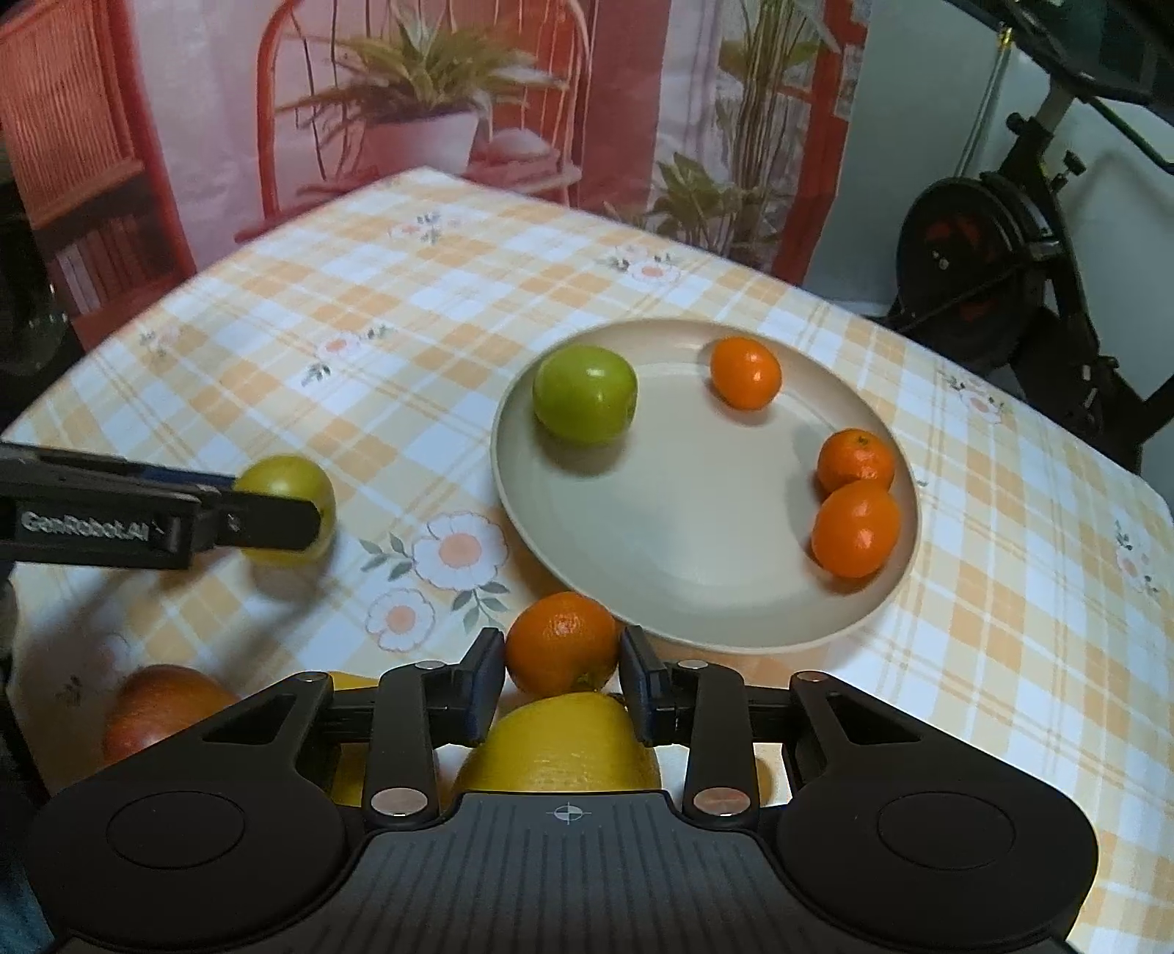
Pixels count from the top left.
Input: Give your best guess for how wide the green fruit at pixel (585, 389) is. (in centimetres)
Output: 4.5
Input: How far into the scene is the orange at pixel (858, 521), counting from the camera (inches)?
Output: 7.7
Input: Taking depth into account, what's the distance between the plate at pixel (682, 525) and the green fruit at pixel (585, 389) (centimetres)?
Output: 7.0
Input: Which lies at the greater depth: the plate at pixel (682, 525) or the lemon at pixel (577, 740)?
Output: plate
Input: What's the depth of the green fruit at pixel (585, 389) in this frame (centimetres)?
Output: 22.3
